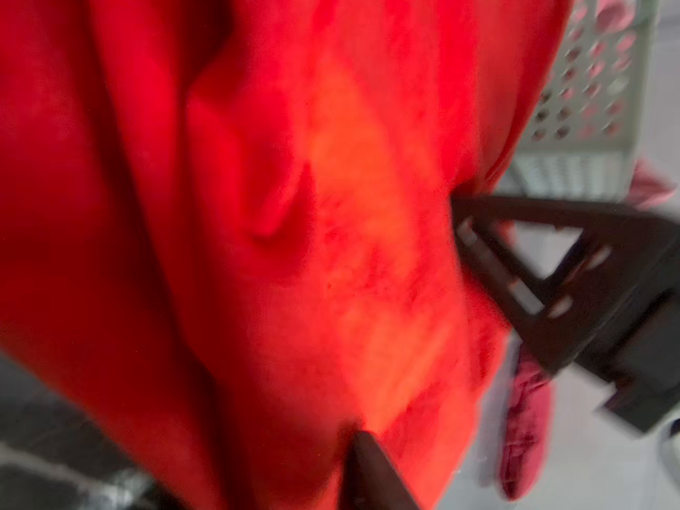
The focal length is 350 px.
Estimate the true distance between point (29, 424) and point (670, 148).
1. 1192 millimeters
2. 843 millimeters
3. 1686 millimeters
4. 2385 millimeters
2.
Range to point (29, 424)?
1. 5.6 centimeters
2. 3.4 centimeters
1.
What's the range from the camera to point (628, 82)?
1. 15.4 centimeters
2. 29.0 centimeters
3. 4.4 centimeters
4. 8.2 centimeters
2.
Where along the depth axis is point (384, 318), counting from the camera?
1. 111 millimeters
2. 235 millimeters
1.
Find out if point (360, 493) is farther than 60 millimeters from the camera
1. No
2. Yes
2.
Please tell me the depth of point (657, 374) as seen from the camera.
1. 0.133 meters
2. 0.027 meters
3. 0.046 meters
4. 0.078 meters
1.
